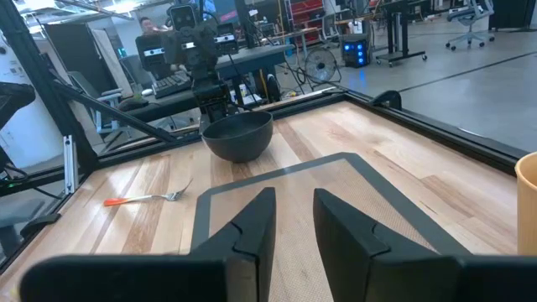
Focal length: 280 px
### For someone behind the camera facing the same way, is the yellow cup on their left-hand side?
no

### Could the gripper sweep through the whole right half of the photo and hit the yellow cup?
yes

